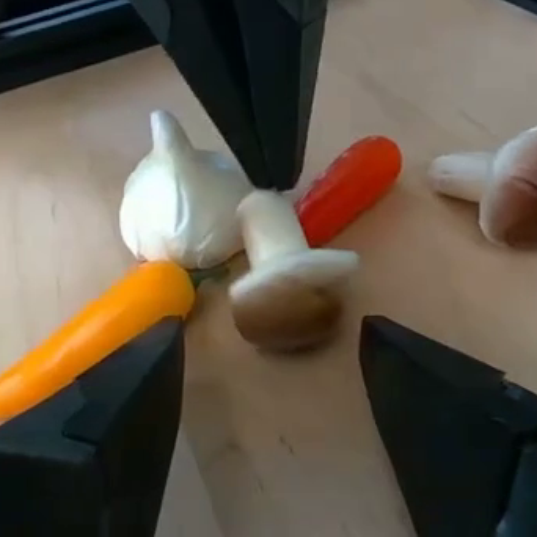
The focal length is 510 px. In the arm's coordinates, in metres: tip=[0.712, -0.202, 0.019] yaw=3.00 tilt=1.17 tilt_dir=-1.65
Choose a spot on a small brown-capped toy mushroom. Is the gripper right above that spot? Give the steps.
Small brown-capped toy mushroom: pixel (281, 278)
Going straight down, the gripper lands at: (275, 348)
Error right in the picture ~ 0.003 m
Error up in the picture ~ 0.005 m
Picture right, in the arm's axes = (cos(yaw), sin(yaw)) = (cos(3.00), sin(3.00)) = (-0.990, 0.141)
Picture up, in the arm's axes = (-sin(yaw), cos(yaw)) = (-0.141, -0.990)
Move = error right * picture right + error up * picture up = 0.003 * (-0.990, 0.141) + 0.005 * (-0.141, -0.990) = (-0.004, -0.005) m
Goal = tip + move = (0.712, -0.202) + (-0.004, -0.005) = (0.708, -0.207) m
Distance to move = sqrt((-0.004)**2 + (-0.005)**2) = 0.006 m
Lined up (within 0.02 m)? 0.006 < 0.02, so yes
